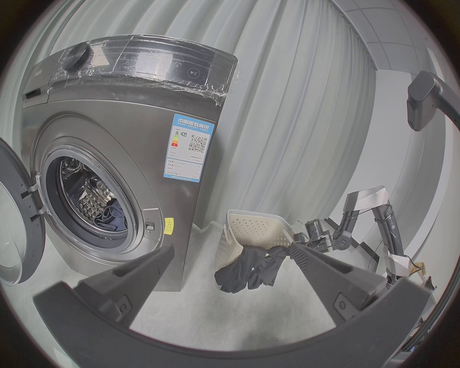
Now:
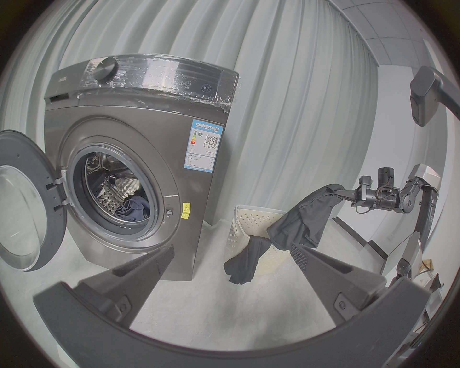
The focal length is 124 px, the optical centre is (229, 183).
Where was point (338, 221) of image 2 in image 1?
[331, 222]
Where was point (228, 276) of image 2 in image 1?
[219, 286]
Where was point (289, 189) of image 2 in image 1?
[283, 191]
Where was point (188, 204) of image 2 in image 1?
[171, 219]
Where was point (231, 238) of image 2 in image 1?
[222, 245]
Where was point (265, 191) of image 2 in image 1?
[258, 194]
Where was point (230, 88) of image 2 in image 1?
[225, 74]
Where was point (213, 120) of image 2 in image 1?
[201, 115]
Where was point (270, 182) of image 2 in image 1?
[263, 184]
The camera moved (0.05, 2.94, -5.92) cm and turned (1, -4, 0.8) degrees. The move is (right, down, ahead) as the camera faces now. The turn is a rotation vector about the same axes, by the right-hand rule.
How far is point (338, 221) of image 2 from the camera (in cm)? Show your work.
Same point in image 1: (331, 222)
Lens distortion: too large to triangulate
Depth: about 147.3 cm
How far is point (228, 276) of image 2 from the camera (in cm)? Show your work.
Same point in image 1: (219, 286)
Lens distortion: too large to triangulate
Depth: about 61.1 cm
